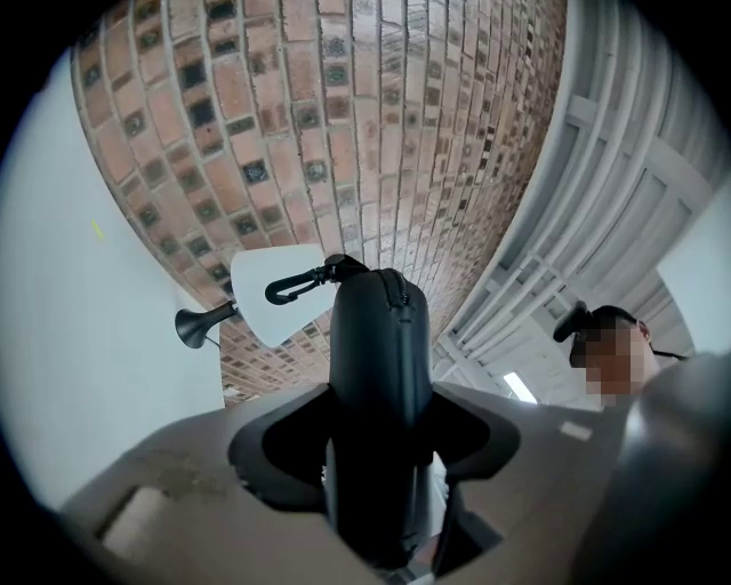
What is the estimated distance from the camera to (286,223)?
14.17 inches

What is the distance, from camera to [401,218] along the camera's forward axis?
1.715 feet

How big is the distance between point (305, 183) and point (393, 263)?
1.423 ft

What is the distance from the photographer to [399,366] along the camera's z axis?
0.283 ft

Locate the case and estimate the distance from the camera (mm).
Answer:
(377, 344), 89 mm

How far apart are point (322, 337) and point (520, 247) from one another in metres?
2.008

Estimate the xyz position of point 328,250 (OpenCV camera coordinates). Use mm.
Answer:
(-126, -136, 478)

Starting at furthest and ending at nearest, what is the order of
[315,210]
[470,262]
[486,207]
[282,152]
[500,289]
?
[500,289], [470,262], [486,207], [315,210], [282,152]

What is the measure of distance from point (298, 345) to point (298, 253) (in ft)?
1.874

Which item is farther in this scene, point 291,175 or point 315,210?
point 315,210

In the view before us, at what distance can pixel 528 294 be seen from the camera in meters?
1.240

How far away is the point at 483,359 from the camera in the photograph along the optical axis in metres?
2.450

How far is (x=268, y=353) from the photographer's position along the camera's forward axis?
0.671 meters

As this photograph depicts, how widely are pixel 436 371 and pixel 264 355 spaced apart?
8.469 feet

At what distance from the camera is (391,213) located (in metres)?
0.487

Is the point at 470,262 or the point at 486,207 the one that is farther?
the point at 470,262

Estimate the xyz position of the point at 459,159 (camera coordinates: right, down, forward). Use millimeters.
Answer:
(287, -455, 436)

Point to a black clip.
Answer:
(294,285)

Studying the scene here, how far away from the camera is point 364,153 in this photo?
1.067 feet
